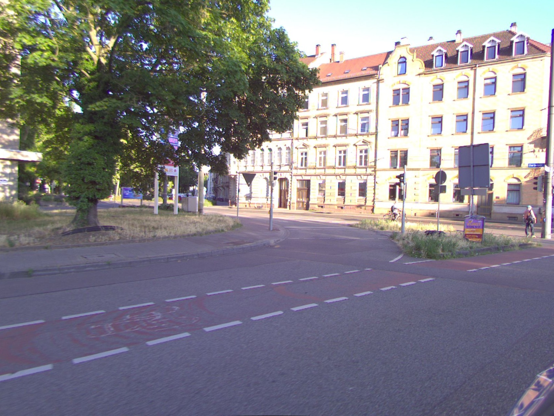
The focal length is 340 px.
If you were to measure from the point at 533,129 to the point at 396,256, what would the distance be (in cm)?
3133

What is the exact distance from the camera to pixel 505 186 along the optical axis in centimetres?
3369

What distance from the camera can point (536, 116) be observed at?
106 feet

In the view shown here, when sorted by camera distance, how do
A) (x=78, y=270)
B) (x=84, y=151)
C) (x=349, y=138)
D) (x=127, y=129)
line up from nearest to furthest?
(x=78, y=270)
(x=84, y=151)
(x=127, y=129)
(x=349, y=138)

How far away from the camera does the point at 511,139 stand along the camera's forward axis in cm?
3341

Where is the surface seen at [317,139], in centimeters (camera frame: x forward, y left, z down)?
(4364, -516, -839)

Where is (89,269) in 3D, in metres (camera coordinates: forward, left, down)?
(7.72, 4.25, 1.33)

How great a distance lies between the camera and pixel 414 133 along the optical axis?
124 ft

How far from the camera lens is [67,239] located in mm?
9822

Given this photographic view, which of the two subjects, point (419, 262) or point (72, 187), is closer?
point (419, 262)

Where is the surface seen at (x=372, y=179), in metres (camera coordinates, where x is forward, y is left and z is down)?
(40.21, -11.05, -3.20)

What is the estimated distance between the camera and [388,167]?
3907 centimetres

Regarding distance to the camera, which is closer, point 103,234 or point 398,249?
point 103,234

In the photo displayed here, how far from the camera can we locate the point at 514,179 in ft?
109

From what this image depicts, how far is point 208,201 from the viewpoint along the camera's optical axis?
55.8 meters

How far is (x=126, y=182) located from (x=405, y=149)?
3151 cm

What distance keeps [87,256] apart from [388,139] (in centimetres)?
3631

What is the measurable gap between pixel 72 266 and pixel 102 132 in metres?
5.37

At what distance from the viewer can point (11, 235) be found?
9232 mm

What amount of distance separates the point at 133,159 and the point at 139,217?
116 inches

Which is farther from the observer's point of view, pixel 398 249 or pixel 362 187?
pixel 362 187

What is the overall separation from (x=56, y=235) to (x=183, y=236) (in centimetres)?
402

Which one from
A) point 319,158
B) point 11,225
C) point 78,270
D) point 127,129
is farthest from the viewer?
point 319,158
